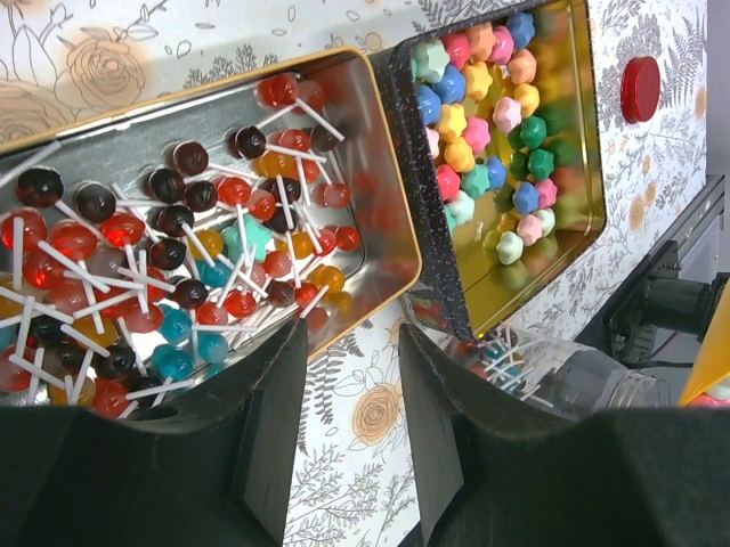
what depth is point (x=171, y=103) at
(Unit: centimetres) Digits only.
Answer: 18.4
what depth is point (x=136, y=94) at
(Unit: centimetres) Digits only.
Answer: 18.3
How far apart are point (x=136, y=94) and point (x=171, y=103) in real space, point to point? (Unit: centimetres) Digits only.
Answer: 1.5
How far apart are point (x=528, y=311) and point (x=698, y=418) in real space, point to point? (Unit: centimetres) Digits only.
Answer: 38.6
How much distance separates the camera from point (x=230, y=136)? (Unit: centimetres) Digits only.
Answer: 20.9
